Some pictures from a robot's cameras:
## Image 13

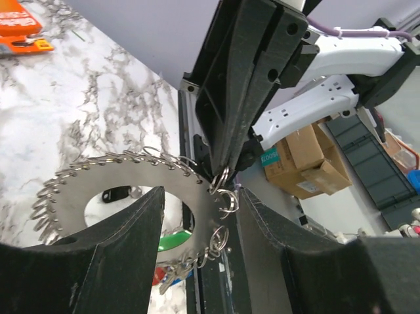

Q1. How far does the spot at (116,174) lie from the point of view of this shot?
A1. ~18.1 centimetres

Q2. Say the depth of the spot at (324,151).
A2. ~101.8 centimetres

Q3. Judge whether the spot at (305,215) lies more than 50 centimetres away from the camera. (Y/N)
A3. Y

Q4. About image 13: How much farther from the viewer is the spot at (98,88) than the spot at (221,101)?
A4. ~25.8 centimetres

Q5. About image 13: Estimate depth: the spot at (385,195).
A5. ~211.3 centimetres

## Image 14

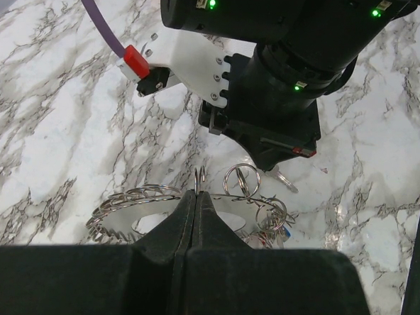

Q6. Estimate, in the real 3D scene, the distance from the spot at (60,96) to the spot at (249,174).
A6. ~29.3 centimetres

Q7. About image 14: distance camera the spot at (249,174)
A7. ~33.1 centimetres

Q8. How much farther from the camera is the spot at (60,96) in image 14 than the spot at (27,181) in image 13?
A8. 11.7 centimetres

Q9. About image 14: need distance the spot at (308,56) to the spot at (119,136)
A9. ~27.1 centimetres

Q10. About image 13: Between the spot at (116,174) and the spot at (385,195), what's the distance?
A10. ~247.0 centimetres

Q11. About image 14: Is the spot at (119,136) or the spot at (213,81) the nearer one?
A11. the spot at (213,81)

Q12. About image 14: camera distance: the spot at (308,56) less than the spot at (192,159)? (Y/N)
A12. Y

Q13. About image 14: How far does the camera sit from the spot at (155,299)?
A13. ~5.1 centimetres

